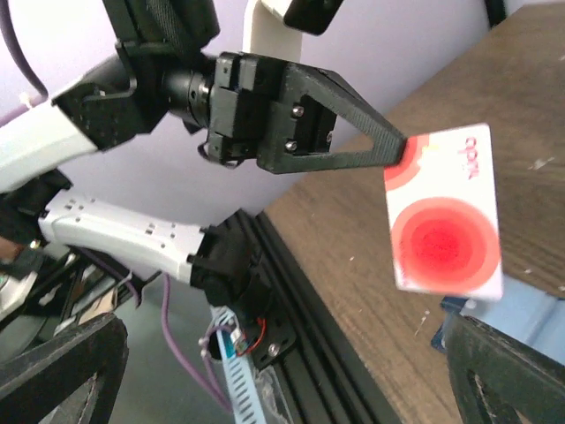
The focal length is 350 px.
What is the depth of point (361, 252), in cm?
50.0
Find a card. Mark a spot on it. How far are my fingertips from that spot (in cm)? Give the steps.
Where the fingertips would meet: pixel (286, 336), depth: about 9.5 cm
Card: pixel (440, 187), depth: about 17.7 cm
Forward = object depth - fingertip depth = 17.7 - 9.5 = 8.2 cm
Right of the fingertips: about 8.1 cm
Down from the fingertips: about -4.7 cm
Total distance = sqrt(forward^2 + right^2 + down^2) = sqrt(8.2^2 + 8.1^2 + (-4.7)^2) = 12.4 cm
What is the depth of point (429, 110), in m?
0.647
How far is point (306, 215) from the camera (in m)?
0.634
